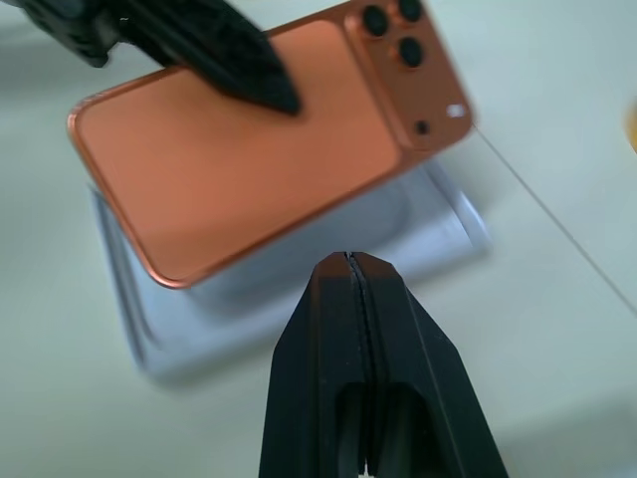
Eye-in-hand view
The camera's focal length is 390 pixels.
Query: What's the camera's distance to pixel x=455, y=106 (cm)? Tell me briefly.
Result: From the viewpoint of this photo, pixel x=455, y=106 is 17.0 cm away.
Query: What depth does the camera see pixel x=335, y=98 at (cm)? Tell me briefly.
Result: The camera is separated from pixel x=335, y=98 by 15.2 cm.
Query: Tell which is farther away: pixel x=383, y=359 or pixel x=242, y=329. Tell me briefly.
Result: In this photo, of pixel x=383, y=359 and pixel x=242, y=329, the more distant one is pixel x=242, y=329.
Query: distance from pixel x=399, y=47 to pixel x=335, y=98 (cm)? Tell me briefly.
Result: The segment joining pixel x=399, y=47 and pixel x=335, y=98 has a length of 3.8 cm.
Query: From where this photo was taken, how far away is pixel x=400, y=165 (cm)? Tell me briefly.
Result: Pixel x=400, y=165 is at a depth of 16.2 cm.
